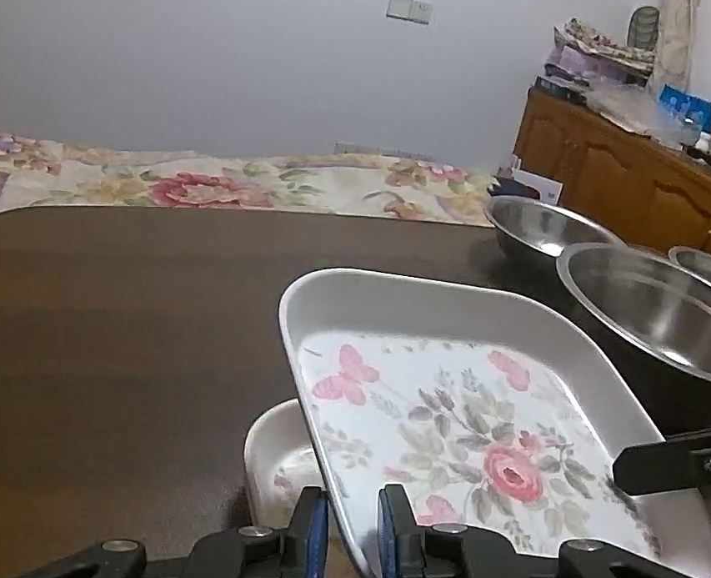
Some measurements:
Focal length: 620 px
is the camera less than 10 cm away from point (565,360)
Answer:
no
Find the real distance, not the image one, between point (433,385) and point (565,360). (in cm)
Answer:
6.6 cm
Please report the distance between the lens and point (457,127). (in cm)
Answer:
243.7 cm
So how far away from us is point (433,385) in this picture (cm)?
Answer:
22.0 cm
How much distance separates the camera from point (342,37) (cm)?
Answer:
213.3 cm
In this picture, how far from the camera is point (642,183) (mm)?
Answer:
1809 mm
